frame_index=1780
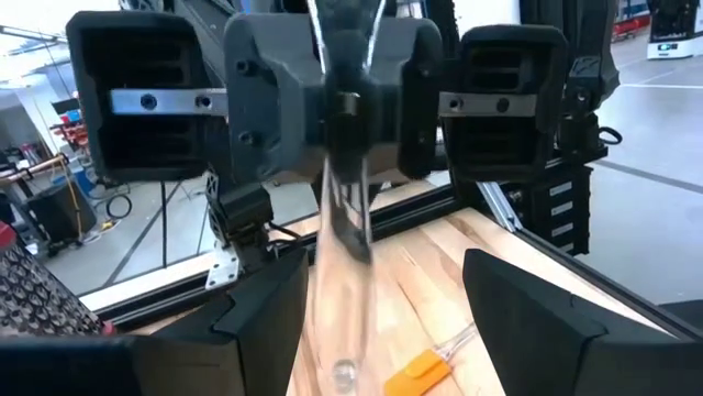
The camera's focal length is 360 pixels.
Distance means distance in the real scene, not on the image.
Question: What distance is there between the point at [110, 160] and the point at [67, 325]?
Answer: 0.424 meters.

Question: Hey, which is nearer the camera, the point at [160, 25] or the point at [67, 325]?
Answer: The point at [160, 25].

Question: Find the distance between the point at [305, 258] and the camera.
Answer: 0.101 meters.

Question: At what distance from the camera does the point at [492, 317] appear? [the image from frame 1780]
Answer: 0.088 meters.

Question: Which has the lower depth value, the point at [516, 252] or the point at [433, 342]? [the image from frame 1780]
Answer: The point at [433, 342].

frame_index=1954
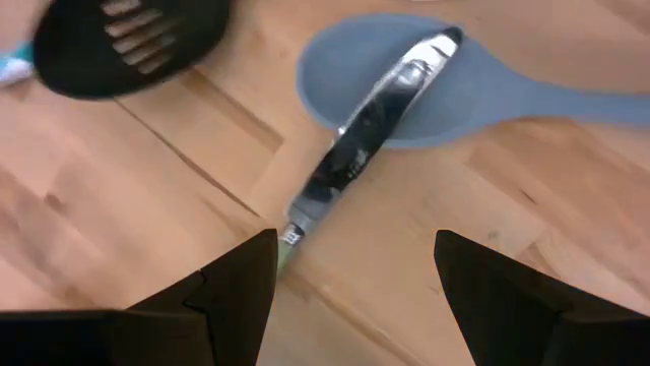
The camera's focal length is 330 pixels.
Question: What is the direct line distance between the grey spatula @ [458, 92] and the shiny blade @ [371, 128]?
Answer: 0.039 meters.

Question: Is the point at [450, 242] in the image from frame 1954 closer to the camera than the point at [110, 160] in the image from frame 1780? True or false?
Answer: True.

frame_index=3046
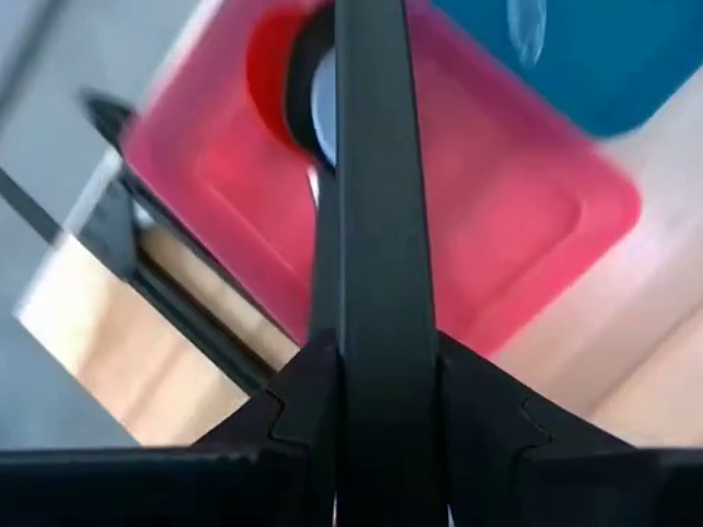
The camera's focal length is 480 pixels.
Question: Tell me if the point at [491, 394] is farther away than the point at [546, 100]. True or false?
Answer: False.

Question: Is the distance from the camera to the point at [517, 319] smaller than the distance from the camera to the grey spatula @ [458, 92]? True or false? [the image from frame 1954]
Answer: True.

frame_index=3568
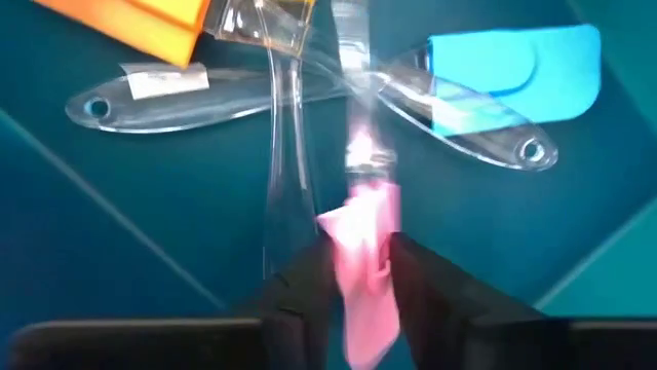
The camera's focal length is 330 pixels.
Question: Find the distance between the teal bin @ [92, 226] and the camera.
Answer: 0.108 meters.

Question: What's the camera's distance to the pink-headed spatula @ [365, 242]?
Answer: 0.110 meters.

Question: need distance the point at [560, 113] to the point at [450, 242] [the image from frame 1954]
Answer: 0.086 meters.

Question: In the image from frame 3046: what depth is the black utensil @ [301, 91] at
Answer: 0.296 meters.

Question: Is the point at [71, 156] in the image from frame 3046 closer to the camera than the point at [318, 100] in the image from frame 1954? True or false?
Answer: False.

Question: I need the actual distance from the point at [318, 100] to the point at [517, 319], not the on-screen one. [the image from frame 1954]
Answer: 0.116 meters.

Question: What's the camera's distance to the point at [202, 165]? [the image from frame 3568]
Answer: 0.112 meters.

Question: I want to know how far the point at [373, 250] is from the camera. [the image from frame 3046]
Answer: 0.091 meters.

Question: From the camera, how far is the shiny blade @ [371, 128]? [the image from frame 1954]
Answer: 0.144 meters.

